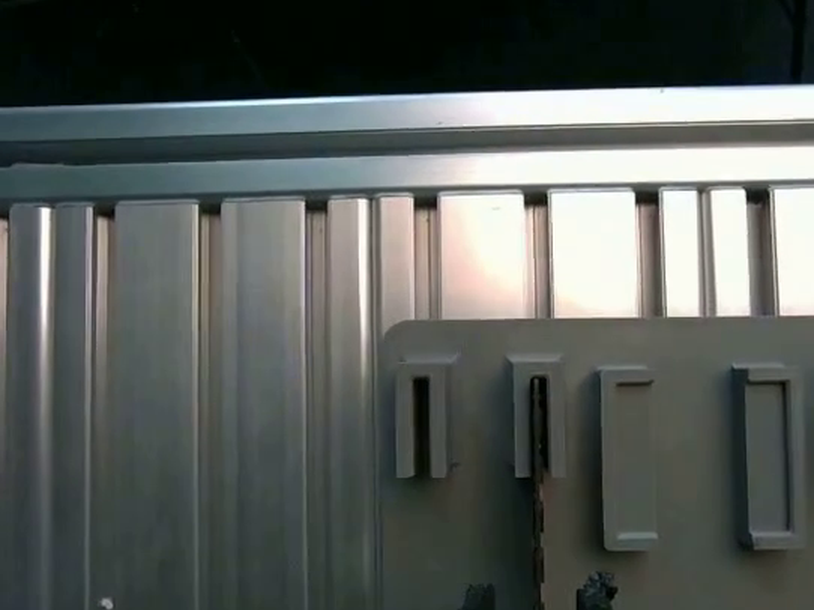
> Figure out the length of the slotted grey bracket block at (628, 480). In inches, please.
2.3
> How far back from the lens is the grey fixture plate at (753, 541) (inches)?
7.5
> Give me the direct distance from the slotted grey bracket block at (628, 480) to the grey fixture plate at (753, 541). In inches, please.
1.7
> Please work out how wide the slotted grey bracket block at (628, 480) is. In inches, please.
0.7
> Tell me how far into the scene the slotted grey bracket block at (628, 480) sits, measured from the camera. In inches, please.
7.7
